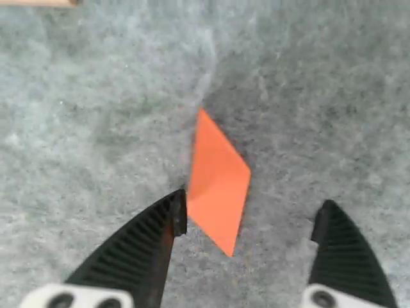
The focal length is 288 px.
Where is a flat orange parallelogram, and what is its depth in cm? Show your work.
Position in the image: (218, 190)
Opposite edges: (190, 179), (248, 186)
Apparent size = √((248 - 190)² + (186 - 179)²) = 58 px
Physical size ≈ 2.7 cm
Distance from the camera = focal length × physical size / apparent size = 288 × 2.7 / 58 = 13.4 cm
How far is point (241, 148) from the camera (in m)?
0.132
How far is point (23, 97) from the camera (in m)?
0.124
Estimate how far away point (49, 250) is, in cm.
15.4
